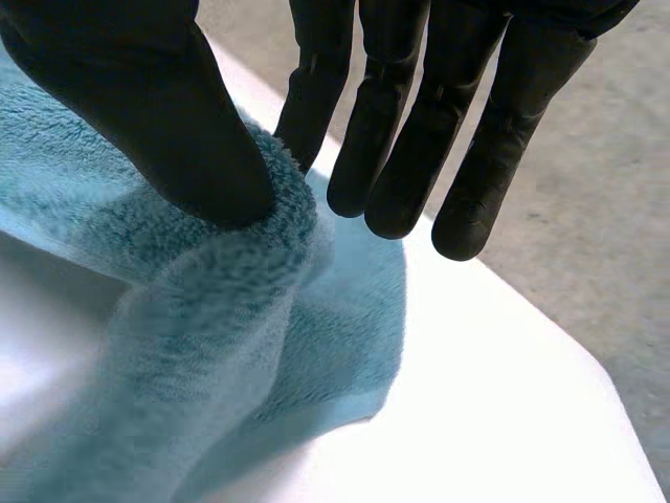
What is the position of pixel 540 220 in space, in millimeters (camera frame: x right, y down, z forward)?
(322, -42, 631)

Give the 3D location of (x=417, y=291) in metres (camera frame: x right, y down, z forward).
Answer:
(0.098, 0.050, 0.470)

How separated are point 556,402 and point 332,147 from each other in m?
0.477

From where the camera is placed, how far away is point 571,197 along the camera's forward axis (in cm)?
60.8

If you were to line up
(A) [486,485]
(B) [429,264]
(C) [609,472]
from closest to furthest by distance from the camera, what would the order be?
(A) [486,485] < (C) [609,472] < (B) [429,264]

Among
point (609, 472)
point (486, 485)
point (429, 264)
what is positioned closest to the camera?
point (486, 485)

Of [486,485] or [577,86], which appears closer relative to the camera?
[486,485]

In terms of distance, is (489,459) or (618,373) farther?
(618,373)

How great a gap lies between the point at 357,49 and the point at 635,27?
0.379m

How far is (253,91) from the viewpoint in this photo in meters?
0.677

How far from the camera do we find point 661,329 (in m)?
0.606

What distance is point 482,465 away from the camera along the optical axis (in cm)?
29.9

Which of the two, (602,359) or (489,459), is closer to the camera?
(489,459)

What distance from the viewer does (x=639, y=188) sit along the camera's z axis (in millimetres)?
574

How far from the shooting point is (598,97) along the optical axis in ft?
1.851

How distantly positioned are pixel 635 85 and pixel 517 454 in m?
0.510

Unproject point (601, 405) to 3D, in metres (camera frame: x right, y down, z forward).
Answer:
(0.336, 0.195, 0.508)

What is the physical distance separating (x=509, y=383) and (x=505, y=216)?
0.999 feet

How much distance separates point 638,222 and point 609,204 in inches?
1.77

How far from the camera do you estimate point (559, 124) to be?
0.589 metres

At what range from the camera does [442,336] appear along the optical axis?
42.8 cm

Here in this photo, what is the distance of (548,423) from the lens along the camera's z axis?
397 millimetres

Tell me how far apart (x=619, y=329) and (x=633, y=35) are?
1.365 ft
